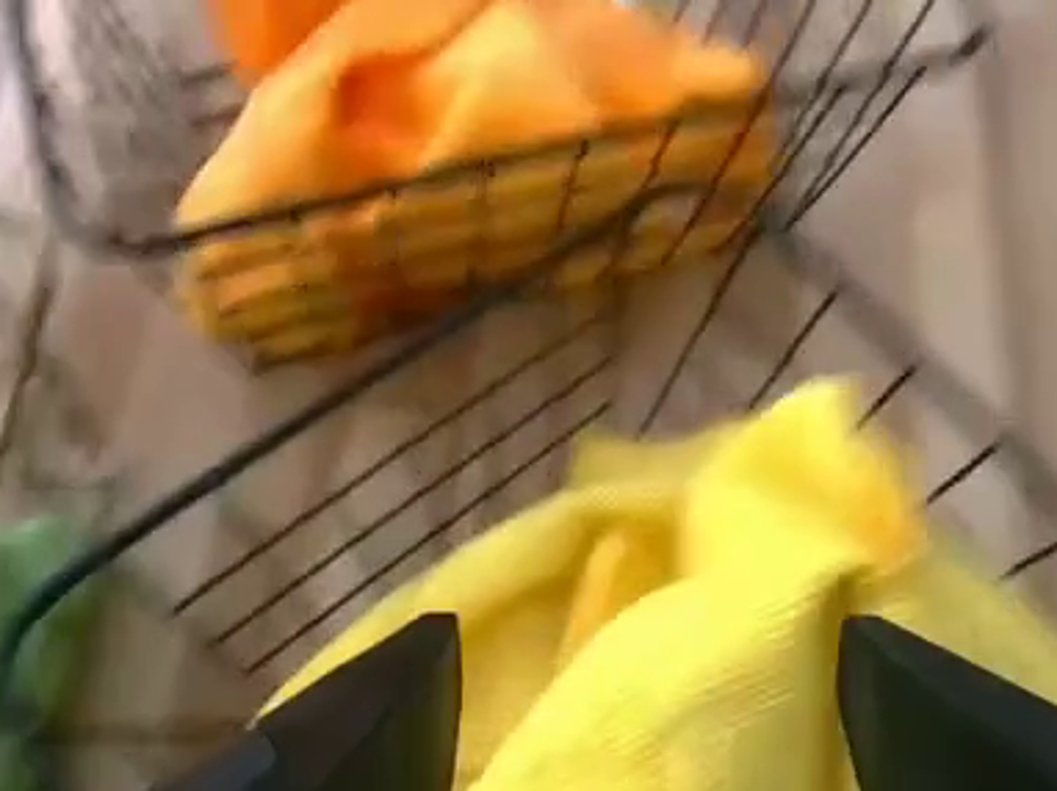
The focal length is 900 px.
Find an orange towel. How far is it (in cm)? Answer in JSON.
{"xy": [421, 84], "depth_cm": 29.4}
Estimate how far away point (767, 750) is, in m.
0.17
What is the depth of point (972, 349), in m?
0.38
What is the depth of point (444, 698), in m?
0.09
